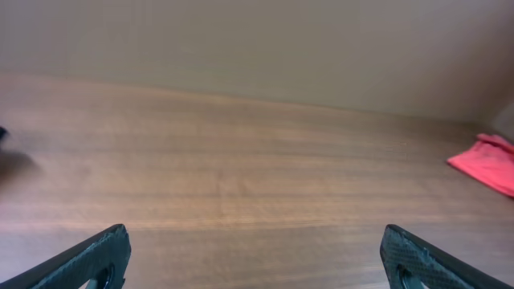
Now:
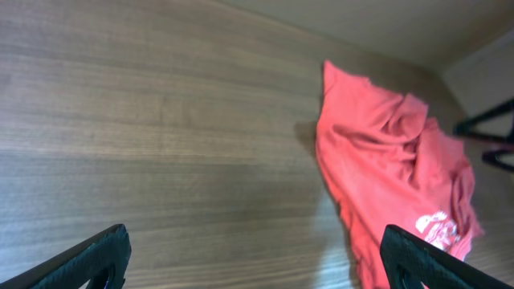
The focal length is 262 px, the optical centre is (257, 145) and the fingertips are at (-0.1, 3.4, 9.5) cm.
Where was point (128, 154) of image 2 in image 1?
[189, 224]
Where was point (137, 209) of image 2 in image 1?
[203, 280]
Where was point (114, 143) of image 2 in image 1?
[175, 215]
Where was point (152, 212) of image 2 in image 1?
[217, 282]
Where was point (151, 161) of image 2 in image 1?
[212, 230]
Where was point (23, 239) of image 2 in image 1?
out of view
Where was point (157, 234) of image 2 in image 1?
out of view
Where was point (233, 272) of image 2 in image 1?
out of view
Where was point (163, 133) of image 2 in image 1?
[221, 203]
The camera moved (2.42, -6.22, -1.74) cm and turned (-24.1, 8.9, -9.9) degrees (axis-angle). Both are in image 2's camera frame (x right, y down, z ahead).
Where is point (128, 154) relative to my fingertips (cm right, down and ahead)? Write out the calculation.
Same point in image 1: (189, 224)
Lens distortion: small
Without the rotation = (189, 224) rotated by (24.1, -8.9, 9.9) degrees = (142, 96)
Disparity in y = 96 − 154 = -58 px
Pixels from centre = 96 − 145 = -49 px
Depth = (focal length × move down − pixels from centre × move ahead) / disparity = (262 × (-6.22) − (-49) × (-1.74)) / (-58) = (-1629.64 − 85.26) / (-58) = -1714.9 / (-58) = 29.6 cm
Right of the camera = (x − centre x) × depth / focal length = (128 − 257) × 29.6 / 262 = -14.6 cm
Down from the camera = (y − centre y) × depth / focal length = (154 − 145) × 29.6 / 262 = 1.0 cm
From the fingertips = (right, down, depth) − fingertips = (-14.6, 1.0, 29.6) − (-0.1, 3.4, 9.5) = (-14.5, -2.4, 20.1) cm
Between the fingers? no
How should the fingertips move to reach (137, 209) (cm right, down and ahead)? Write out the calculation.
Same point in image 1: (203, 280)
Lens distortion: small
Without the rotation = (203, 280) rotated by (24.1, -8.9, 9.9) degrees = (155, 149)
Disparity in y = 149 − 209 = -60 px
Pixels from centre = 149 − 145 = 4 px
Depth = (focal length × move down − pixels from centre × move ahead) / disparity = (262 × (-6.22) − 4 × (-1.74)) / (-60) = (-1629.64 − (-6.96)) / (-60) = -1622.68 / (-60) = 27.0 cm
Right of the camera = (x − centre x) × depth / focal length = (137 − 257) × 27.0 / 262 = -12.4 cm
Down from the camera = (y − centre y) × depth / focal length = (209 − 145) × 27.0 / 262 = 6.6 cm
From the fingertips = (right, down, depth) − fingertips = (-12.4, 6.6, 27.0) − (-0.1, 3.4, 9.5) = (-12.3, 3.2, 17.5) cm
Between the fingers? no
